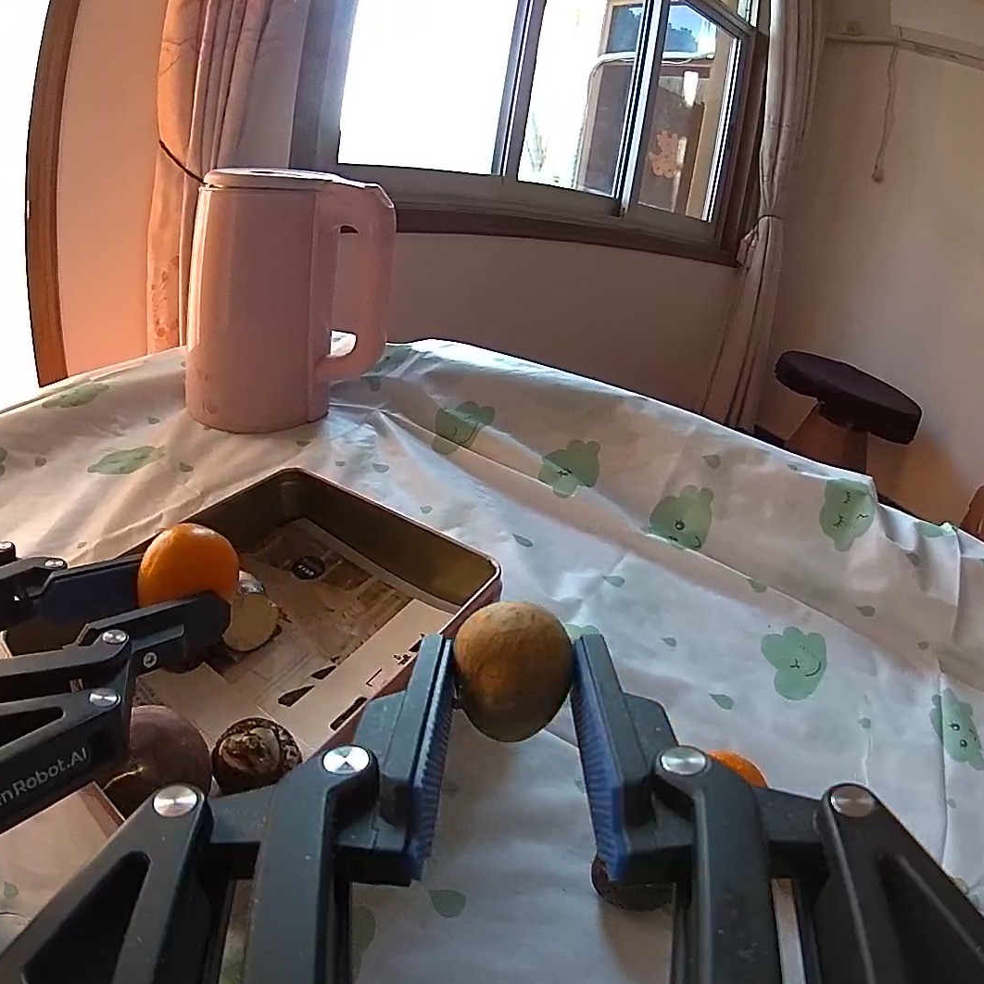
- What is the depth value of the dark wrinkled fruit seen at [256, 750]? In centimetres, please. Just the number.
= 18.1
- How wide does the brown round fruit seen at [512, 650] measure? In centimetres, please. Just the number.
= 2.3
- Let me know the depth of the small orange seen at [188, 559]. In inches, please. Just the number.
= 6.5
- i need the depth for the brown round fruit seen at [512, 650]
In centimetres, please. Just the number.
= 10.6
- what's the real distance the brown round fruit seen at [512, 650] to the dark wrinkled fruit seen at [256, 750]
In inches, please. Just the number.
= 5.3
